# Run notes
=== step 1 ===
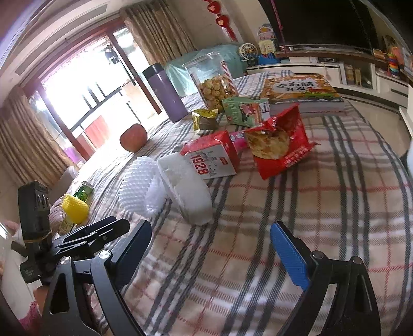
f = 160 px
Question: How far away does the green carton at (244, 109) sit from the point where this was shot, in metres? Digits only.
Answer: 0.247

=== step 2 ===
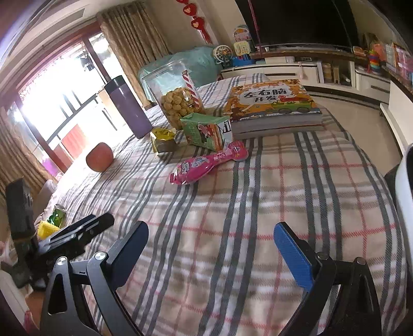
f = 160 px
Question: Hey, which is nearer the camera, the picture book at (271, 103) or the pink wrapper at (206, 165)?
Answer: pink wrapper

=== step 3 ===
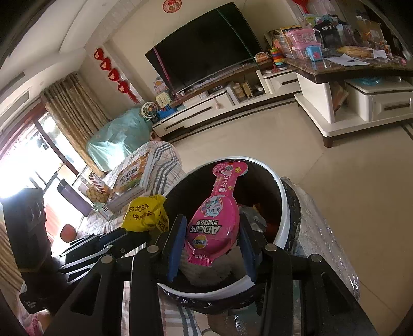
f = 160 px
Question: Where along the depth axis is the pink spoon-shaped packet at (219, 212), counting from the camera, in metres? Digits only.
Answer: 0.117

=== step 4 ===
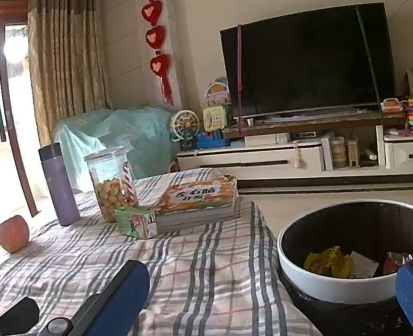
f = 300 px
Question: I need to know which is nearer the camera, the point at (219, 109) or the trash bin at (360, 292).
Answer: trash bin at (360, 292)

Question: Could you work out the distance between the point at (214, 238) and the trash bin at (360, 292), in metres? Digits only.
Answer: 0.250

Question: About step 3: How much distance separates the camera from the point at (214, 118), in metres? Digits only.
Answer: 1.724

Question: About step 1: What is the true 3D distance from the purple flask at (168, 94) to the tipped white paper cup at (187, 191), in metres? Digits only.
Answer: 0.389

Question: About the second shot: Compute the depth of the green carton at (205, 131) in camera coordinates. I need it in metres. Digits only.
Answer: 0.228

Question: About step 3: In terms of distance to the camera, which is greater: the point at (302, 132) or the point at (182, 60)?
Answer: point at (182, 60)

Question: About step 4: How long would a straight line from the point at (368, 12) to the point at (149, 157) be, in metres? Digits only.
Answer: 1.858

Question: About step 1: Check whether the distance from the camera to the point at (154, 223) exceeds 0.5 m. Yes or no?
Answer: no

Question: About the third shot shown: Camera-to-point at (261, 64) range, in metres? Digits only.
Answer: 1.183

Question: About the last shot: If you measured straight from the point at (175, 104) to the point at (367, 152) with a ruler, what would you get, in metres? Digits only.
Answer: 1.647

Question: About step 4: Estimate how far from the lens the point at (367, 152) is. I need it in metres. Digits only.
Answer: 1.756

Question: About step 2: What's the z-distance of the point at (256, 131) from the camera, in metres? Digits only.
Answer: 0.221

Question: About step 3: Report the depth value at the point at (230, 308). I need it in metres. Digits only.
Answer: 0.127

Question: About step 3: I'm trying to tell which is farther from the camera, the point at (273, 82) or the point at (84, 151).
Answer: point at (84, 151)

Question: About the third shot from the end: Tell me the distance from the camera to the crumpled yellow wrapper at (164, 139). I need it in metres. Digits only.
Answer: 0.260

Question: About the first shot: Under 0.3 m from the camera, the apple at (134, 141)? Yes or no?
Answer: no

